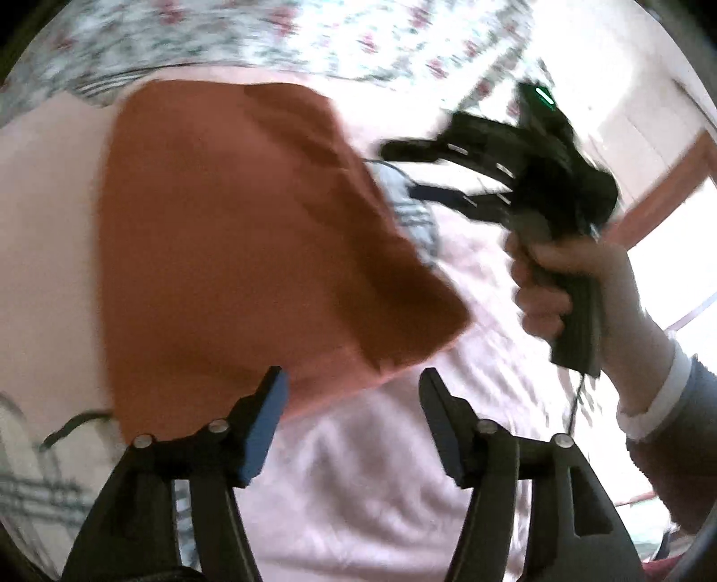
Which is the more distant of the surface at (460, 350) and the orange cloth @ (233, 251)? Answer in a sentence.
Between the surface at (460, 350) and the orange cloth @ (233, 251), the greater distance from the camera belongs to the surface at (460, 350).

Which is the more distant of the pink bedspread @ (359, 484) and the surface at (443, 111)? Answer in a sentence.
Between the pink bedspread @ (359, 484) and the surface at (443, 111), the greater distance from the camera belongs to the surface at (443, 111).

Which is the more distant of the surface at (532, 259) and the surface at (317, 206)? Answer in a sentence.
Between the surface at (532, 259) and the surface at (317, 206), the greater distance from the camera belongs to the surface at (317, 206).

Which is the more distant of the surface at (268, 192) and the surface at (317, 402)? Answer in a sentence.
Between the surface at (268, 192) and the surface at (317, 402), the greater distance from the camera belongs to the surface at (268, 192).

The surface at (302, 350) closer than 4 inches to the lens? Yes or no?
No.

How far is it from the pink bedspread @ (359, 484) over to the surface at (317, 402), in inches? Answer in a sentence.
The distance from the pink bedspread @ (359, 484) to the surface at (317, 402) is 2.3 inches.

